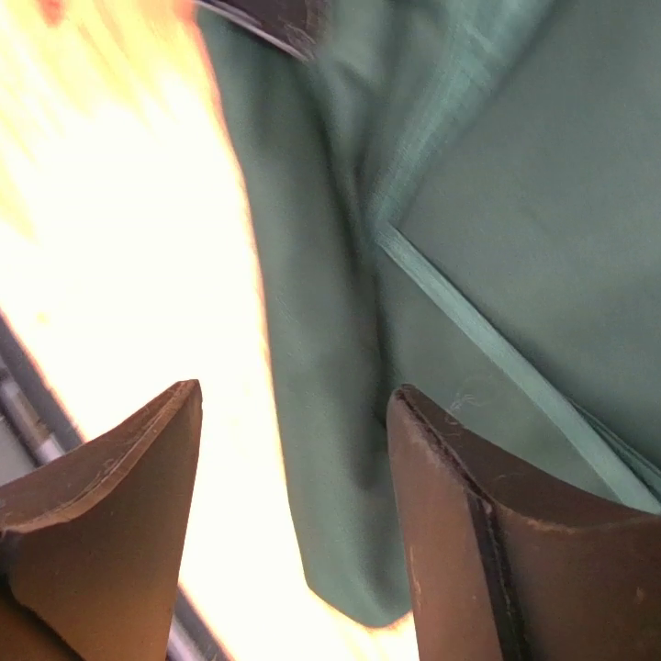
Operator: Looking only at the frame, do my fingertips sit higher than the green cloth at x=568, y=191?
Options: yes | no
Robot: no
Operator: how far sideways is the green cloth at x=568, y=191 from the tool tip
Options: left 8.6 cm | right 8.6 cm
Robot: right 8.6 cm
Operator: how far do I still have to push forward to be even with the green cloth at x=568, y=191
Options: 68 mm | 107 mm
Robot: 68 mm
